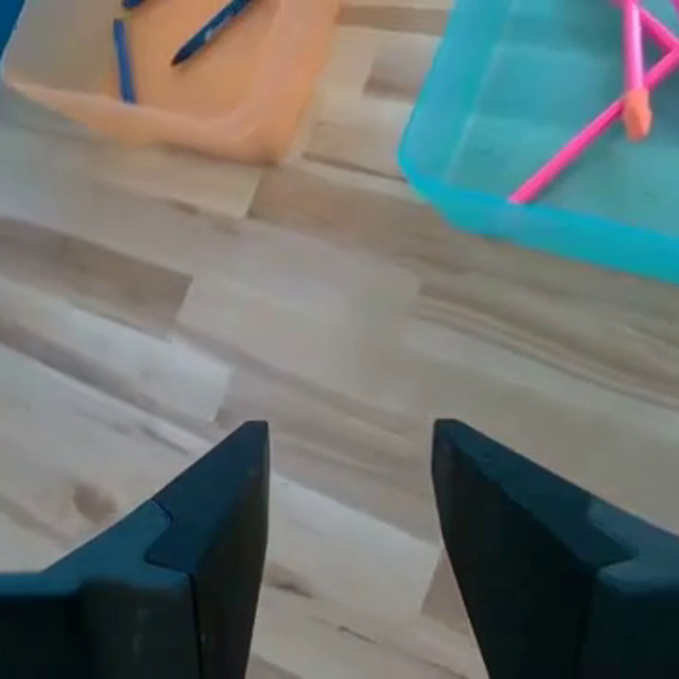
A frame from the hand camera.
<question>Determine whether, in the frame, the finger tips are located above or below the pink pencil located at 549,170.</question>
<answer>below</answer>
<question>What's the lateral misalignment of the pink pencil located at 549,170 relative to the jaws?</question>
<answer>right: 11.7 centimetres</answer>
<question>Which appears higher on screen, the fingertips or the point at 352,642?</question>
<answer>the fingertips</answer>
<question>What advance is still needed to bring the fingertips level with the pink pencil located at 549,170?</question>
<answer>23.0 centimetres</answer>
